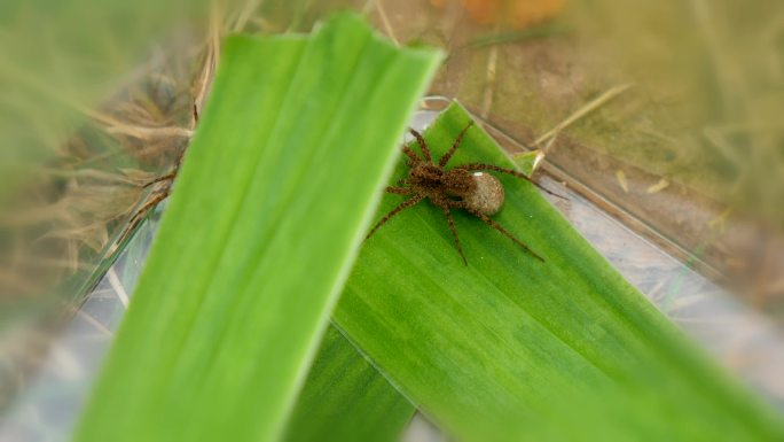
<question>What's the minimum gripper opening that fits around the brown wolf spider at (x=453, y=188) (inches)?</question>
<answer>I'd put it at 0.7 inches.</answer>
